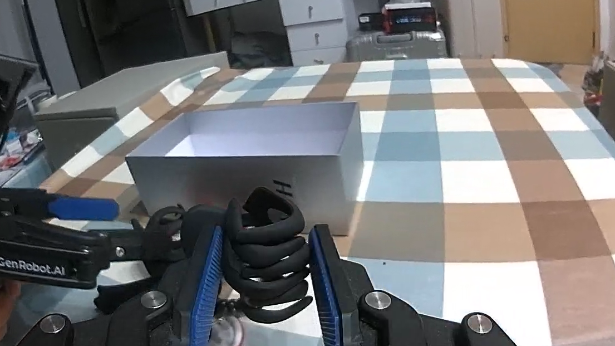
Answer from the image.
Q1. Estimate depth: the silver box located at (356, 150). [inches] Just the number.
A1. 10.4

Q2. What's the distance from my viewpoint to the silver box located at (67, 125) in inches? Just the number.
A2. 26.0

